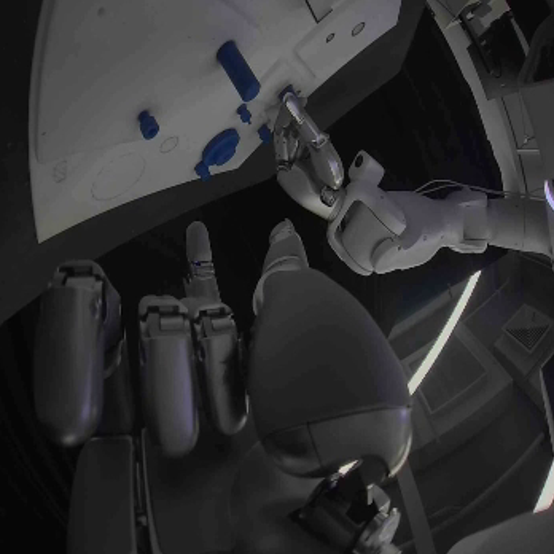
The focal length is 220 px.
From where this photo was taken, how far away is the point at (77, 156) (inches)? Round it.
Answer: 4 in
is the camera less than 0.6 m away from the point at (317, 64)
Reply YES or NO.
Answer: YES
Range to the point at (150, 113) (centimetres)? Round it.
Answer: 13 cm
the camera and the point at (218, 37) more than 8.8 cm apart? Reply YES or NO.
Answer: YES
